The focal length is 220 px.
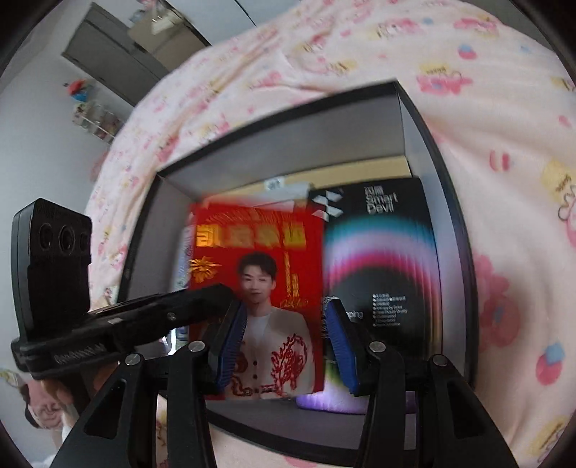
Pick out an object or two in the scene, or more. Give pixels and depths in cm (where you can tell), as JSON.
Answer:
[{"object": "red card", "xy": [260, 252], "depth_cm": 15.0}, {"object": "black Smart Devil pack", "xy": [388, 259], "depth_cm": 14.3}, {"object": "pink cartoon-print blanket", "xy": [504, 180]}, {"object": "box", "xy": [288, 140], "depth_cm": 19.3}]

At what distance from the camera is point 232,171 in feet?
0.79

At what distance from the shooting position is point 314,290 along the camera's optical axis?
0.15m

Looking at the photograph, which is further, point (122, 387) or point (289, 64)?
point (289, 64)

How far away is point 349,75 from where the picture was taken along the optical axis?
0.25 metres

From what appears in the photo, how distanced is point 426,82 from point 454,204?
7.96 inches

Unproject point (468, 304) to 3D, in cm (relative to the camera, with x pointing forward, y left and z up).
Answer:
(6.7, -7.7, -2.5)

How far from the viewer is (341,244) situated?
0.16 meters

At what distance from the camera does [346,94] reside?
0.14 metres

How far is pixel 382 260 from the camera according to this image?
14.4cm

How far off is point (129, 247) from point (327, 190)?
0.732ft

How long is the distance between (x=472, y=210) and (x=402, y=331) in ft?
0.35

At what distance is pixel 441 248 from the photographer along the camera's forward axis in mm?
114

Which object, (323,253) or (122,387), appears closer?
(122,387)

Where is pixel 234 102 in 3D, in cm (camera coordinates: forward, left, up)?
(38.1, 10.5, 29.7)

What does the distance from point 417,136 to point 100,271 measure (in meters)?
0.71

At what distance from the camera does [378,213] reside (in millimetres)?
158
